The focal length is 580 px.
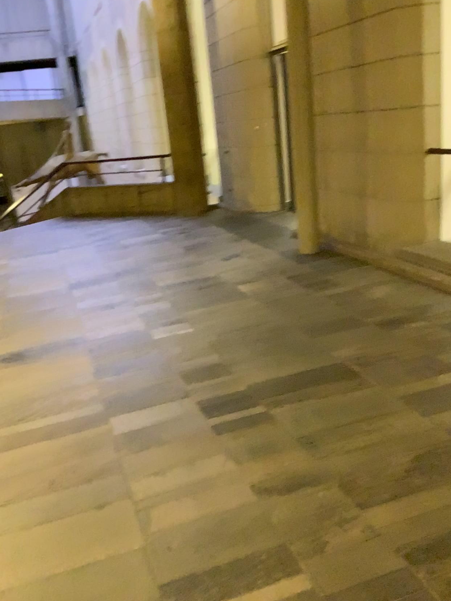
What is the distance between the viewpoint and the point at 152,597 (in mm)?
1834

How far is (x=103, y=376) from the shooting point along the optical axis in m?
3.52

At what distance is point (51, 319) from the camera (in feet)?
15.2

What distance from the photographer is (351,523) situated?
6.75ft

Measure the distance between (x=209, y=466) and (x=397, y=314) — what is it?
2.00 m

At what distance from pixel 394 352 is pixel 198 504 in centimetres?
165

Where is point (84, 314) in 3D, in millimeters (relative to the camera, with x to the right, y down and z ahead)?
(-1145, 111, 4679)

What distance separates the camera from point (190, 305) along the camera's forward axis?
15.0 ft

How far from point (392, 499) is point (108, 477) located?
1.16 metres

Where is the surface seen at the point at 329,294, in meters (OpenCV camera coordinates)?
(0.80, -0.04, 4.47)

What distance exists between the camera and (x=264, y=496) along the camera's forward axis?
2.26 m

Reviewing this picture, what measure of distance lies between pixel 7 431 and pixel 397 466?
1.91 m

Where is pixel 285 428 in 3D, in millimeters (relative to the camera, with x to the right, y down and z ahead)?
(282, 599, 2732)

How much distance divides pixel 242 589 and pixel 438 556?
0.63 metres

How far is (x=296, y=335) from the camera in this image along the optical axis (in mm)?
3798

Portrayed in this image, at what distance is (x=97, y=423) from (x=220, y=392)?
26.2 inches

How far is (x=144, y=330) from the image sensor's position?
421 cm

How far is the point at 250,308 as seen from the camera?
4.38 m
